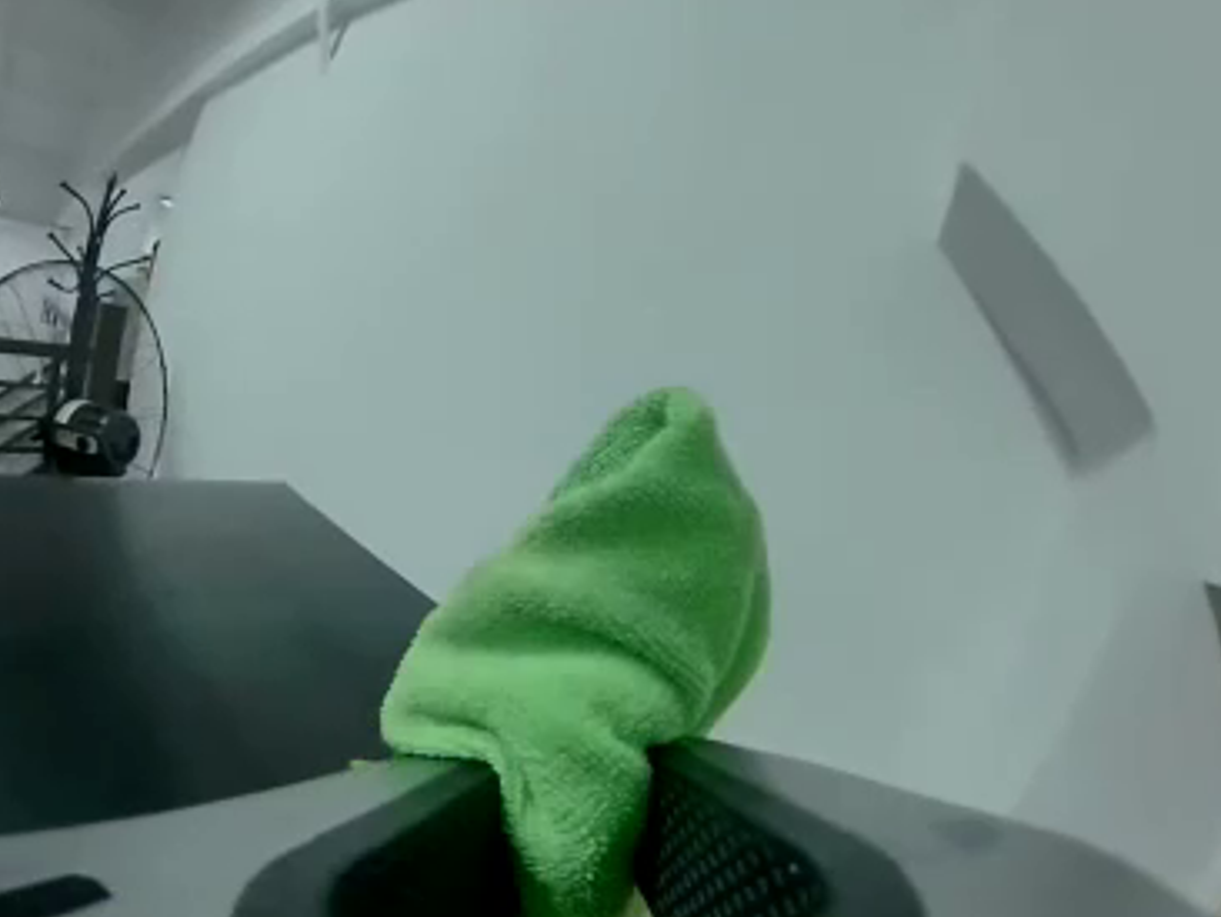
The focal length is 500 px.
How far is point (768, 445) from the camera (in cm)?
45.6
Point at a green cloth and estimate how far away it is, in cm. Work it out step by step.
Position in the image: (605, 641)
Edge pixels: (408, 655), (650, 761)
Size in the image = √((650 - 408)² + (761 - 655)²) = 264 px
Actual size ≈ 5.4 cm
Depth = focal length × actual size / size in the image = 500 × 5.4 / 264 = 10.2 cm
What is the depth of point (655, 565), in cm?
10.0
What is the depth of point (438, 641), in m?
0.100
